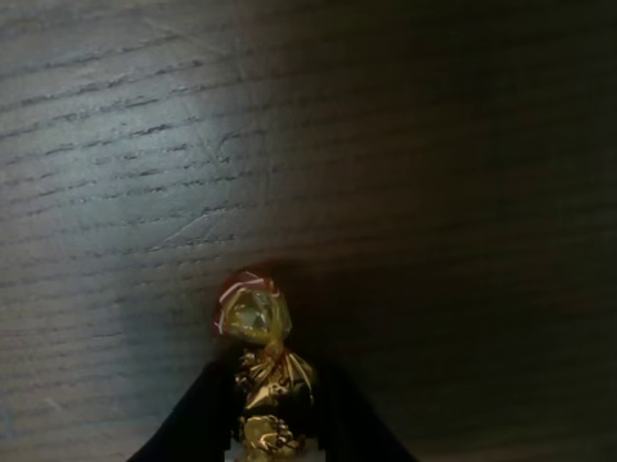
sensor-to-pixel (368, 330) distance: 9.9 centimeters
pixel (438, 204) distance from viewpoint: 9.2 centimeters
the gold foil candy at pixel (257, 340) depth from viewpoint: 8.6 centimeters
